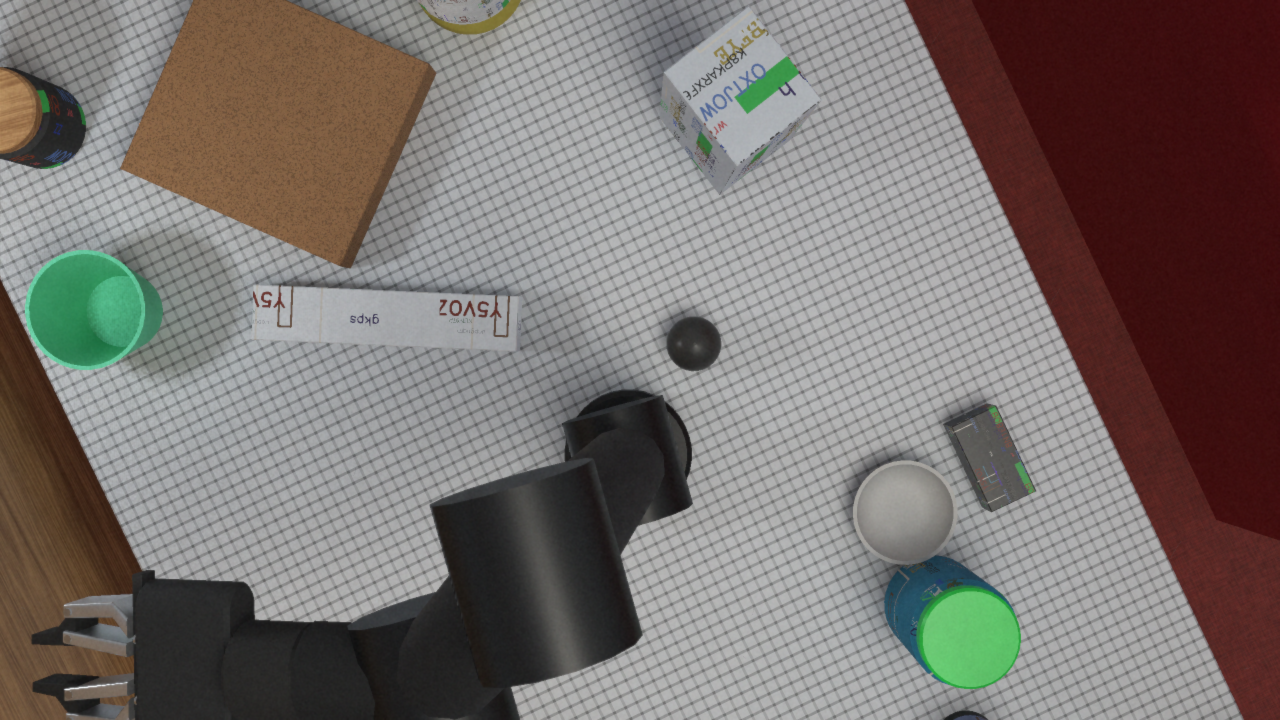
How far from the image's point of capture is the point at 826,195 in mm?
1172

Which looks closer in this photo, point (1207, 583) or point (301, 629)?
point (301, 629)

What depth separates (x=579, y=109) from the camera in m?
1.170

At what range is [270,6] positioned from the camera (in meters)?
1.126

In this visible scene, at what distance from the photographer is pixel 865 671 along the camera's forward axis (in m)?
1.179

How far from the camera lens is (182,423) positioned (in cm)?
117.5

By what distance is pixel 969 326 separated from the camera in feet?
3.852

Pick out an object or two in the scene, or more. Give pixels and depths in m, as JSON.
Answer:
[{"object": "bowl", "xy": [905, 512], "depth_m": 1.173}]

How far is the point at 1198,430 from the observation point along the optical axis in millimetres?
1771

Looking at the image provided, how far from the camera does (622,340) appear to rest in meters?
1.174

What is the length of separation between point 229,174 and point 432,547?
1.077ft

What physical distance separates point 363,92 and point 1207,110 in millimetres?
756

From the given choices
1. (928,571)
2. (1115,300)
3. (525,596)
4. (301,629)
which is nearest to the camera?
(525,596)

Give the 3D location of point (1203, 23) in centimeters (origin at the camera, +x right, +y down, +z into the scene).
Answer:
(48.3, -28.9, 127.5)

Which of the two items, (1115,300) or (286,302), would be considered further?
(1115,300)

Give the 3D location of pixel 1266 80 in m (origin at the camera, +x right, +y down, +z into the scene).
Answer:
(0.512, -0.228, 1.214)

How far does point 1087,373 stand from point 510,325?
976mm

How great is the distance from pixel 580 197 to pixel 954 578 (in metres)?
0.408
